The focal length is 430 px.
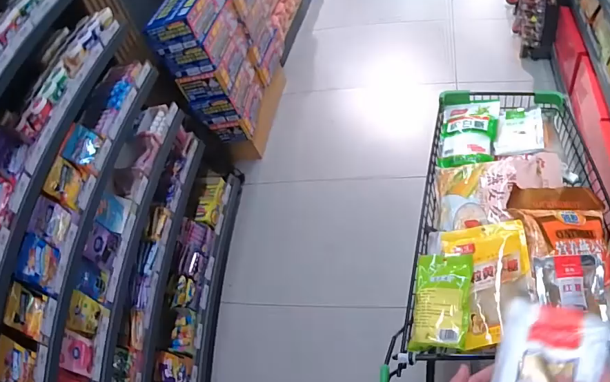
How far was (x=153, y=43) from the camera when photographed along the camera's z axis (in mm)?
1570

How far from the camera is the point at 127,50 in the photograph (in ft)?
5.585

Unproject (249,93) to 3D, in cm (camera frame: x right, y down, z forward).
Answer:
(-28.3, -44.8, 198.9)

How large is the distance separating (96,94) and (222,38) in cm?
60.4

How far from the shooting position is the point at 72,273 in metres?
1.114

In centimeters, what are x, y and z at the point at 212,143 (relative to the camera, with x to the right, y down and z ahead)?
(-45.0, -21.5, 198.9)

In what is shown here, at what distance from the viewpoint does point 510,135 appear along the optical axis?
96.9 centimetres

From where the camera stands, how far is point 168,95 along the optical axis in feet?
5.777

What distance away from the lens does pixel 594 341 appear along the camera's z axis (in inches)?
16.67

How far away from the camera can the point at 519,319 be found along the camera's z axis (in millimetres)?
518

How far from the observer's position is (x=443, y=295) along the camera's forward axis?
2.373 feet

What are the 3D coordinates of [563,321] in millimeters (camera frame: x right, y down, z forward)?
(346, 189, 490)

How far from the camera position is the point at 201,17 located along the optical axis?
1.581 m
